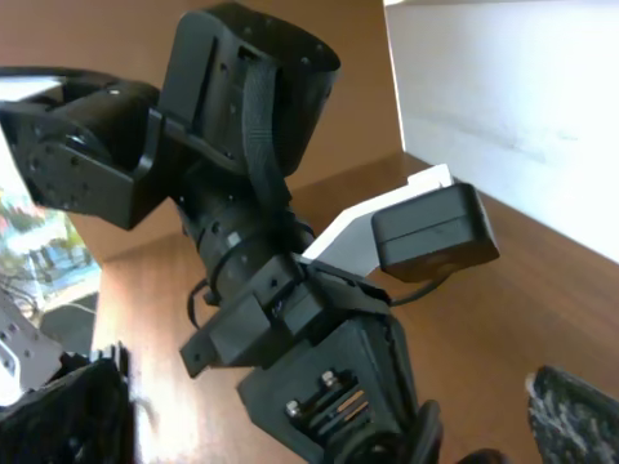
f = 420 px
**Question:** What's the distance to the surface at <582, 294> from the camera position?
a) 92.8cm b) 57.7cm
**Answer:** b)

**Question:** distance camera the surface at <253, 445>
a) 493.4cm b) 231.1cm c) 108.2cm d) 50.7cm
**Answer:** d)

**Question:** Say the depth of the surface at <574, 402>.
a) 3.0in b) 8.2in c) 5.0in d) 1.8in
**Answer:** a)

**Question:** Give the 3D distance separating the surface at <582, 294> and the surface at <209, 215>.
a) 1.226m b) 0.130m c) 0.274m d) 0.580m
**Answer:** d)

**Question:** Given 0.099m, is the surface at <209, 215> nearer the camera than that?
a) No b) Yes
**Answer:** a)

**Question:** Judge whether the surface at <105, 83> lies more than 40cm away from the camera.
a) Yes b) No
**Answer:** b)

